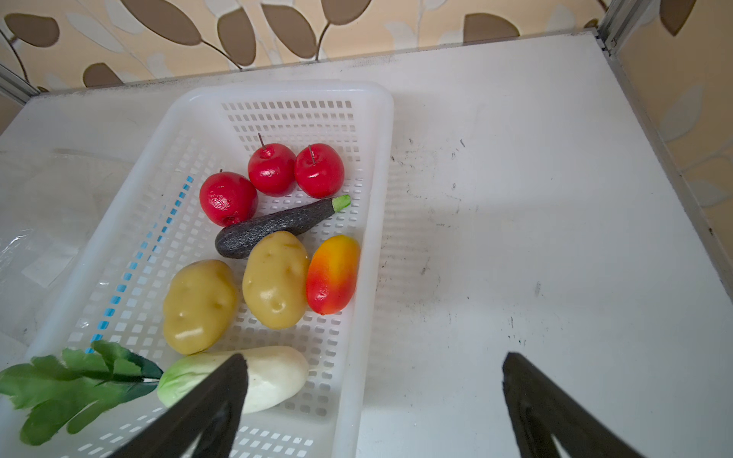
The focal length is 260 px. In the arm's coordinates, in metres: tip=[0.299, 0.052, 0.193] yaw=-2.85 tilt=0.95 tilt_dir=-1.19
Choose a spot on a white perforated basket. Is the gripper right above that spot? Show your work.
White perforated basket: at (377, 237)
Going straight down, the gripper lands at: (394, 367)
Offset right in the image ~ -0.006 m
Offset up in the image ~ 0.084 m
Image right, in the arm's axes = (cos(yaw), sin(yaw)) = (cos(-2.85), sin(-2.85)) = (-0.958, -0.287)
Image up, in the arm's axes = (-sin(yaw), cos(yaw)) = (0.287, -0.958)
Move = offset right * image right + offset up * image up = -0.006 * (-0.958, -0.287) + 0.084 * (0.287, -0.958) = (0.030, -0.079) m
New position = tip + move = (0.299, 0.052) + (0.030, -0.079) = (0.329, -0.027) m
Distance to move = sqrt(0.030**2 + (-0.079)**2) = 0.085 m
Lined up (within 0.02 m)? 0.085 >= 0.02, so no
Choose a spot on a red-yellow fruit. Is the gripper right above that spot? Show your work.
Red-yellow fruit: at (332, 273)
Going straight down, the gripper lands at: (394, 367)
Offset right in the image ~ -0.054 m
Offset up in the image ~ 0.076 m
Image right, in the arm's axes = (cos(yaw), sin(yaw)) = (cos(-2.85), sin(-2.85)) = (-0.958, -0.287)
Image up, in the arm's axes = (-sin(yaw), cos(yaw)) = (0.287, -0.958)
Move = offset right * image right + offset up * image up = -0.054 * (-0.958, -0.287) + 0.076 * (0.287, -0.958) = (0.074, -0.057) m
New position = tip + move = (0.299, 0.052) + (0.074, -0.057) = (0.373, -0.005) m
Distance to move = sqrt(0.074**2 + (-0.057)**2) = 0.093 m
Lined up (within 0.02 m)? 0.093 >= 0.02, so no
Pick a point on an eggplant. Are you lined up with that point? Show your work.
Eggplant: at (278, 226)
Going straight down, the gripper lands at: (394, 367)
Offset right in the image ~ -0.127 m
Offset up in the image ~ 0.135 m
Image right, in the arm's axes = (cos(yaw), sin(yaw)) = (cos(-2.85), sin(-2.85)) = (-0.958, -0.287)
Image up, in the arm's axes = (-sin(yaw), cos(yaw)) = (0.287, -0.958)
Move = offset right * image right + offset up * image up = -0.127 * (-0.958, -0.287) + 0.135 * (0.287, -0.958) = (0.160, -0.093) m
New position = tip + move = (0.299, 0.052) + (0.160, -0.093) = (0.459, -0.041) m
Distance to move = sqrt(0.160**2 + (-0.093)**2) = 0.185 m
Lined up (within 0.02 m)? 0.185 >= 0.02, so no
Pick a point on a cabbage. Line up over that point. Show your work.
Cabbage: at (273, 372)
Going straight down, the gripper lands at: (394, 367)
Offset right in the image ~ -0.101 m
Offset up in the image ~ -0.003 m
Image right, in the arm's axes = (cos(yaw), sin(yaw)) = (cos(-2.85), sin(-2.85)) = (-0.958, -0.287)
Image up, in the arm's axes = (-sin(yaw), cos(yaw)) = (0.287, -0.958)
Move = offset right * image right + offset up * image up = -0.101 * (-0.958, -0.287) + (-0.003) * (0.287, -0.958) = (0.096, 0.032) m
New position = tip + move = (0.299, 0.052) + (0.096, 0.032) = (0.395, 0.084) m
Distance to move = sqrt(0.096**2 + 0.032**2) = 0.101 m
Already lined up (within 0.02 m)? 0.101 >= 0.02, so no
